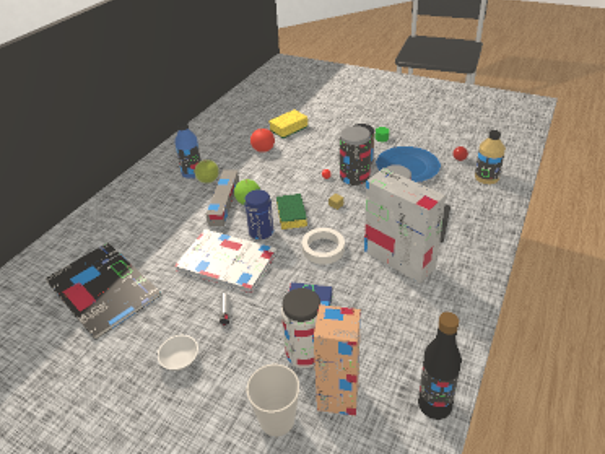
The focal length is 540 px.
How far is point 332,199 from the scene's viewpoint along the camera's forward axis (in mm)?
1431

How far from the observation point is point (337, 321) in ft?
2.955

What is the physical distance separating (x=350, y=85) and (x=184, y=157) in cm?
77.0

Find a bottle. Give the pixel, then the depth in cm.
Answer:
(490,158), 144.0 cm

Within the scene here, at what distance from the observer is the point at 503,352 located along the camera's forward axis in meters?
2.051

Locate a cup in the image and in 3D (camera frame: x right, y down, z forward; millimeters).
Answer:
(274, 396), at (-54, 303, 1017)

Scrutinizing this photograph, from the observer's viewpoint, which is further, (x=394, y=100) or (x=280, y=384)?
(x=394, y=100)

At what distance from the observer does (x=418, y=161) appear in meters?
1.583

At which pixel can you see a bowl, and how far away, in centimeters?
[178, 352], 111.8 centimeters

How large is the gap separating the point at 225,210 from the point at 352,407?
0.624 meters

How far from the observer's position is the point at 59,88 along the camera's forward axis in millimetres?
1310

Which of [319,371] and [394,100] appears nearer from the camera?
[319,371]

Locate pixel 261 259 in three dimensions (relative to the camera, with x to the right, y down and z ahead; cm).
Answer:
(-10.0, 7.4, 128.9)

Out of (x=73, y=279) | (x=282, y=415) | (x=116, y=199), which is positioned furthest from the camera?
(x=116, y=199)

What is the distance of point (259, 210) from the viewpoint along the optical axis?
51.03 inches

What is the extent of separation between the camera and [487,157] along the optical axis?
56.76 inches

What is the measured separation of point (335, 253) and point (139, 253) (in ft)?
1.608

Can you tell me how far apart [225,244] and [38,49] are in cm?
64.6

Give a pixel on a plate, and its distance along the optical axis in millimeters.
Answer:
(412, 160), 1590 millimeters

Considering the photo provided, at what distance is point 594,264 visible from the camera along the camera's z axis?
7.726ft

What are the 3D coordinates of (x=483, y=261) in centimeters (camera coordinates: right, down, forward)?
(42.0, 7.6, 127.8)
